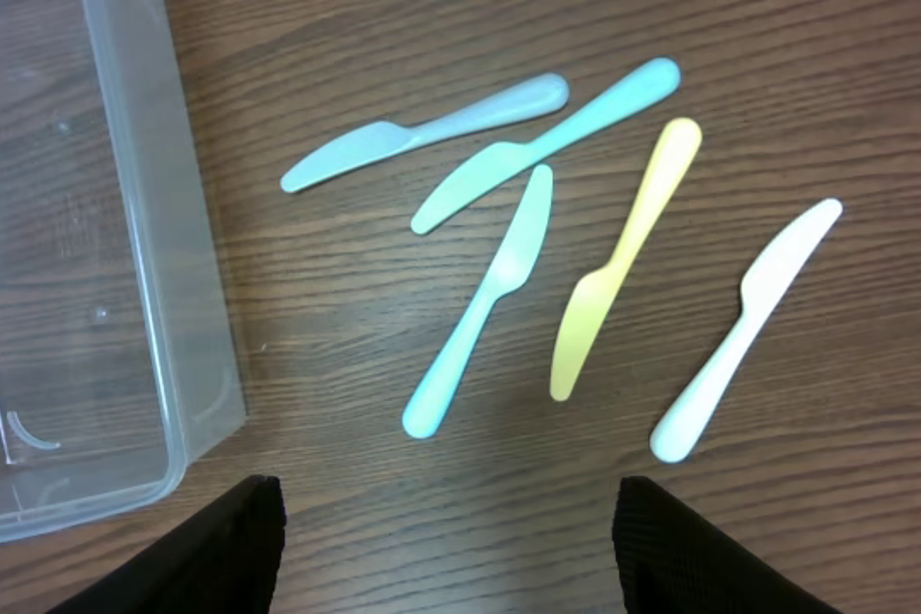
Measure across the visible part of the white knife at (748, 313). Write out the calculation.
Actual size ≈ 16.6 cm
Edge pixels: (659, 456), (817, 205)
Apparent size = sqrt((817 - 659)^2 + (456 - 205)^2) = 297 px
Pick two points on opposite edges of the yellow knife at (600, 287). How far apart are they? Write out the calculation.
Actual size ≈ 16.7 cm
Edge pixels: (551, 383), (687, 120)
Apparent size = sqrt((687 - 551)^2 + (383 - 120)^2) = 296 px
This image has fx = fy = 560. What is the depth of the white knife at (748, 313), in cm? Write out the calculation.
Distance = focal length * actual size / apparent size = 560 * 16.6 / 297 = 31.3 cm
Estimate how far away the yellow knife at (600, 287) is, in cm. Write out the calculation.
Distance = focal length * actual size / apparent size = 560 * 16.7 / 296 = 31.6 cm
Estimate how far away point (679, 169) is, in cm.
31.0
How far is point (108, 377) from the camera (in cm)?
34.2
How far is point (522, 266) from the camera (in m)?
0.317
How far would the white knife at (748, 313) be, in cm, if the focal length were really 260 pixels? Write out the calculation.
Distance = focal length * actual size / apparent size = 260 * 16.6 / 297 = 14.5 cm
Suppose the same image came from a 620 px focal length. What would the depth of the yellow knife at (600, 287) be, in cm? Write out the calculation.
Distance = focal length * actual size / apparent size = 620 * 16.7 / 296 = 35.0 cm
